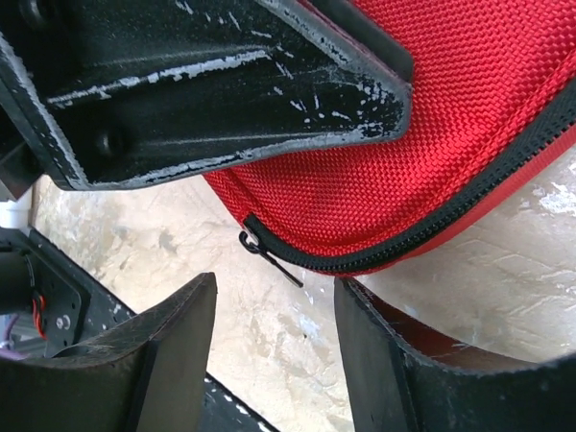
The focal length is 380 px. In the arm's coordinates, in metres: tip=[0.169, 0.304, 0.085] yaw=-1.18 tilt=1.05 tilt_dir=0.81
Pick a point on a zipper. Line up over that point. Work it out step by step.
Zipper: pixel (549, 134)
Spot straight below the gripper: (348, 272)
Offset right in the picture: about 0.090 m
Offset up in the picture: about 0.037 m
Picture right, in the arm's axes = (cos(yaw), sin(yaw)) = (cos(-1.18), sin(-1.18)) = (0.381, -0.925)
Picture up, in the arm's axes = (-sin(yaw), cos(yaw)) = (0.925, 0.381)
Move = offset right * picture right + offset up * picture up = 0.090 * (0.381, -0.925) + 0.037 * (0.925, 0.381) = (0.069, -0.069) m
New position = tip + move = (0.169, 0.304) + (0.069, -0.069) = (0.238, 0.235) m
Distance to move = sqrt(0.069^2 + (-0.069)^2) = 0.098 m
Lined up before the move (within 0.02 m)? 0.098 >= 0.02, so no
